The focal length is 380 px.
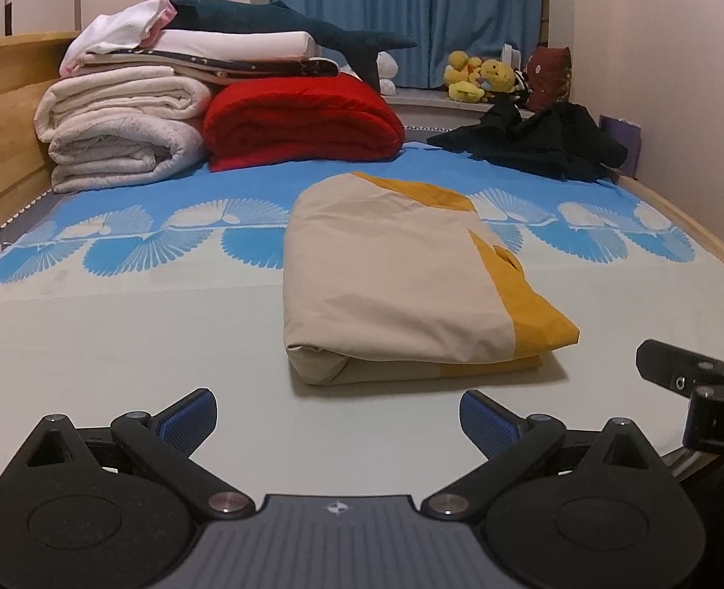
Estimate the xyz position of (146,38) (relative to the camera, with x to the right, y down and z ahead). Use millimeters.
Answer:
(-678, -834, 847)

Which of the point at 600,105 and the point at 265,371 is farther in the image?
the point at 600,105

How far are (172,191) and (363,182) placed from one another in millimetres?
589

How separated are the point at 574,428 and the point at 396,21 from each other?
2328mm

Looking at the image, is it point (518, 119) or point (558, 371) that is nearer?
point (558, 371)

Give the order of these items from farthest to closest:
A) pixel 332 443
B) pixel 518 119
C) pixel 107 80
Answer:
1. pixel 518 119
2. pixel 107 80
3. pixel 332 443

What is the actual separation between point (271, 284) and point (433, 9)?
2.24 m

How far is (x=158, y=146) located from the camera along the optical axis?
0.93 meters

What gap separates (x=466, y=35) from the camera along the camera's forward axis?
1.93 meters

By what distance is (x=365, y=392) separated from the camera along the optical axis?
38.9cm

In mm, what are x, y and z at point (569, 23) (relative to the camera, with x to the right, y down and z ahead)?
(1046, -1334, 1269)

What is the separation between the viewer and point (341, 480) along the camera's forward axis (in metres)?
0.30

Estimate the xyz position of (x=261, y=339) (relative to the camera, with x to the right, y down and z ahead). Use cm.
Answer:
(-12.4, 5.5, 45.1)

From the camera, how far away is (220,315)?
0.48 meters

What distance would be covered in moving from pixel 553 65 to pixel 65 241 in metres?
2.02

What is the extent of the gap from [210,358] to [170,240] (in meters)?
0.36

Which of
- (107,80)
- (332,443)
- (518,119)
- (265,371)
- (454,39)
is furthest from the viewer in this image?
(454,39)

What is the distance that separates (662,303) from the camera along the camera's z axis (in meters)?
0.52

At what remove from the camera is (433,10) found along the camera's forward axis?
1805 mm

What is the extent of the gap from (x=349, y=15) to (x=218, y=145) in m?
1.49

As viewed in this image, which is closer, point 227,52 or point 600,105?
point 227,52

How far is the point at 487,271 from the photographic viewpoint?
45.2cm

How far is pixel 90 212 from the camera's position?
0.80m
